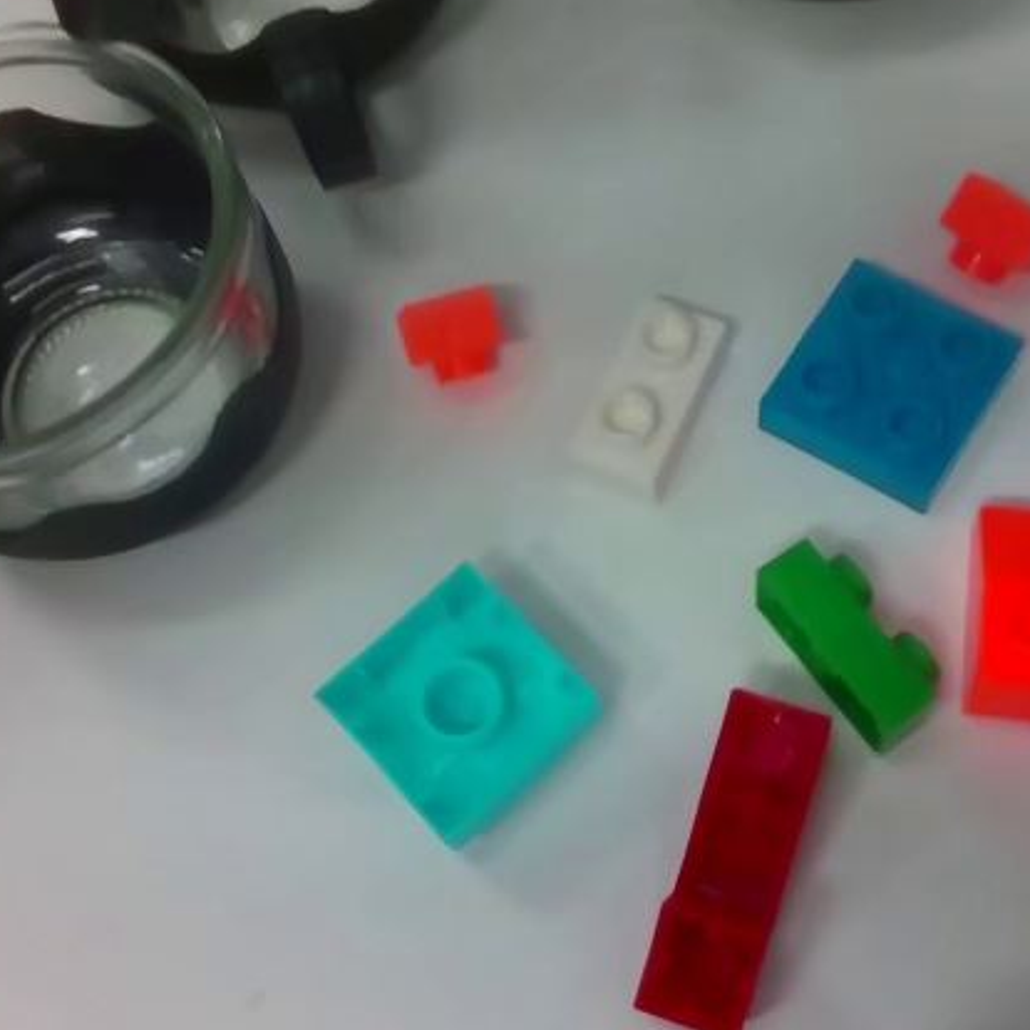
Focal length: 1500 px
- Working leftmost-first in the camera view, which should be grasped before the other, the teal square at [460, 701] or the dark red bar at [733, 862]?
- The teal square.
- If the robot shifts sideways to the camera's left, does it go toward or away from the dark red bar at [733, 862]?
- Away from.
